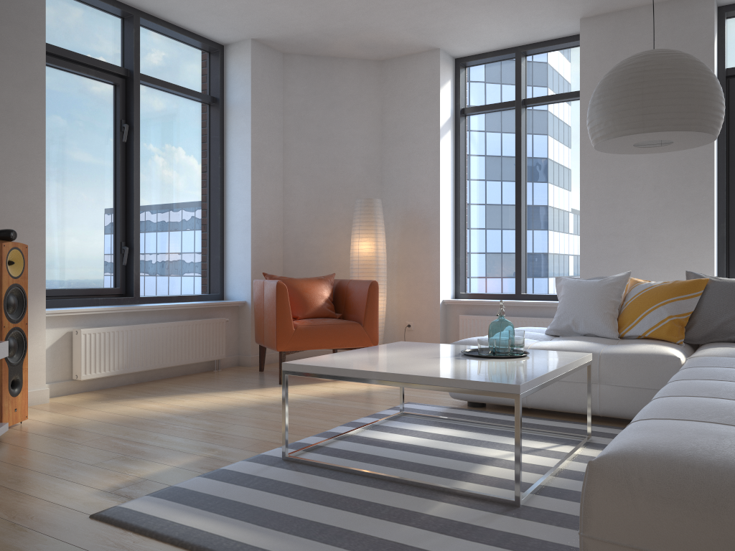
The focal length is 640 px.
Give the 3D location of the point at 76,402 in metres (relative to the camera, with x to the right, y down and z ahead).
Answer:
(-1.92, 0.83, 4.19)

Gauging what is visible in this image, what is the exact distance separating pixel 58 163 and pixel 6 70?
2.95 feet

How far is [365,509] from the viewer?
224cm

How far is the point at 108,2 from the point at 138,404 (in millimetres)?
3110

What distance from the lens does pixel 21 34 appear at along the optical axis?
4.02 meters

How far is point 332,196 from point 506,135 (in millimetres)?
1797

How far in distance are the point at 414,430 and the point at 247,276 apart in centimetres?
293

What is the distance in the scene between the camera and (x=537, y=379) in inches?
95.7

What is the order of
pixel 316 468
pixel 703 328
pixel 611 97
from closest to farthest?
pixel 316 468, pixel 611 97, pixel 703 328

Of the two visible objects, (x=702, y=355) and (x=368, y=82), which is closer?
(x=702, y=355)

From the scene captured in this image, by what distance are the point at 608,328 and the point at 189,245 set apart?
12.0 feet

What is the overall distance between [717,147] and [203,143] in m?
4.42

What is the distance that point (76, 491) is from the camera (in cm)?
246

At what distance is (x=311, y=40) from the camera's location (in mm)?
5862

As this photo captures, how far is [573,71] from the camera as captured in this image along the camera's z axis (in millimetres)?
5854

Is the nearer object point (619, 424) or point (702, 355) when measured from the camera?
point (702, 355)

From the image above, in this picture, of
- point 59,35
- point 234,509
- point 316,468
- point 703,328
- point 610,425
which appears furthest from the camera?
point 59,35

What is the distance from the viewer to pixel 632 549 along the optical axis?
1402 millimetres

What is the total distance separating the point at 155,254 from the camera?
5.47 meters

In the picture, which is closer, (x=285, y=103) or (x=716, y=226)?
(x=716, y=226)

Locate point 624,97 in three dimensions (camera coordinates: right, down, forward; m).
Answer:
(1.14, -0.79, 2.84)

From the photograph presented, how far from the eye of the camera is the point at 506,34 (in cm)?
572

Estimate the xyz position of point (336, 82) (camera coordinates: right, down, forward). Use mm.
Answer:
(-302, -1910, 6308)
